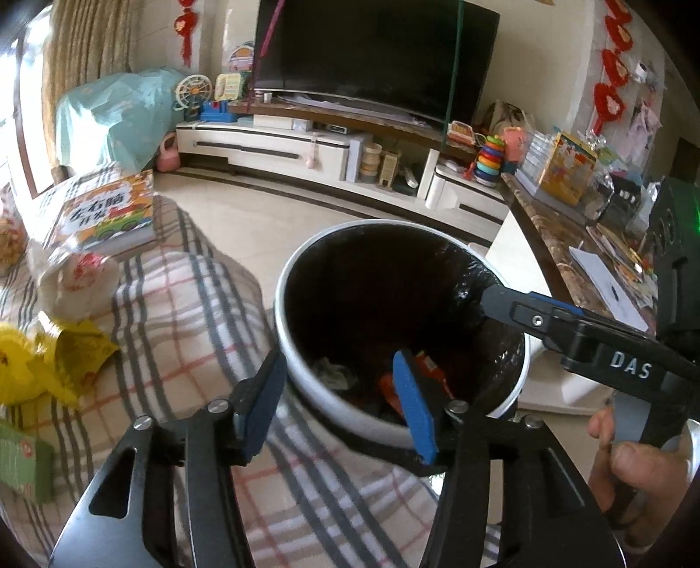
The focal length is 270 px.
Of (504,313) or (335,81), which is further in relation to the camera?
(335,81)

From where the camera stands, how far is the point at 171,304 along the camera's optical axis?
0.173 meters

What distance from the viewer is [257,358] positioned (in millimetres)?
150

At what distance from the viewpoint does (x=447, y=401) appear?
0.077 metres

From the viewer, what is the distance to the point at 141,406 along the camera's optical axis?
124 millimetres

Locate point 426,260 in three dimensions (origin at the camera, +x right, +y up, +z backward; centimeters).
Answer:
(9.2, 2.8, -26.6)

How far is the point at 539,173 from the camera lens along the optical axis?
597 millimetres

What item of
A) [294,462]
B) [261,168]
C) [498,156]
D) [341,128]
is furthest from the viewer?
[261,168]

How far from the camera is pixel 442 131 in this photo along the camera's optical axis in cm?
105.3

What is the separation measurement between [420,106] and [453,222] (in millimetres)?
584

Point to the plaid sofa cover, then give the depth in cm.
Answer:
(184,315), 16.8 cm

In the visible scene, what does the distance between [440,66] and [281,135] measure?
0.846m

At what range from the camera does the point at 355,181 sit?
1249 mm

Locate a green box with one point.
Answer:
(22, 463)

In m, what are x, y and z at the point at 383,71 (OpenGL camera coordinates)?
(0.220, 1.018, -0.952)

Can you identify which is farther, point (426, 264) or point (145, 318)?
point (426, 264)

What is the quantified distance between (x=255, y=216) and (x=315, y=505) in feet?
3.962

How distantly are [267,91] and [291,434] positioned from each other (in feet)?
5.301

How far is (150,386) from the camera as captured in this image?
0.439ft

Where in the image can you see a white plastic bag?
(79, 280)

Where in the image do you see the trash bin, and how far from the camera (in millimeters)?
(306, 385), 140 millimeters
